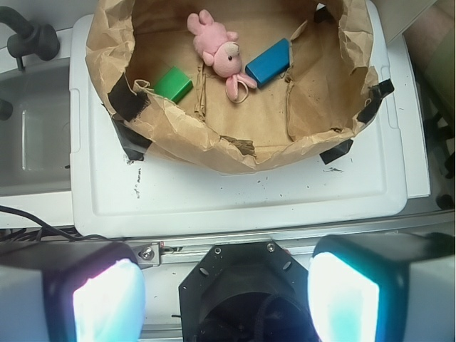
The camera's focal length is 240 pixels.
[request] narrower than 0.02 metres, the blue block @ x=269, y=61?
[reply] No
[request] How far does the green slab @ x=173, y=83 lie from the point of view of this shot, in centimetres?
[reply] ~27.0 centimetres
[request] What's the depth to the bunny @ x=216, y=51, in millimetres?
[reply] ~258 millimetres
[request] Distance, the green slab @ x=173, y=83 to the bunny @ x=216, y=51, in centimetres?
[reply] ~6.1 centimetres
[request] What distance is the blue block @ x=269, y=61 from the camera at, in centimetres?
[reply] ~27.3 centimetres
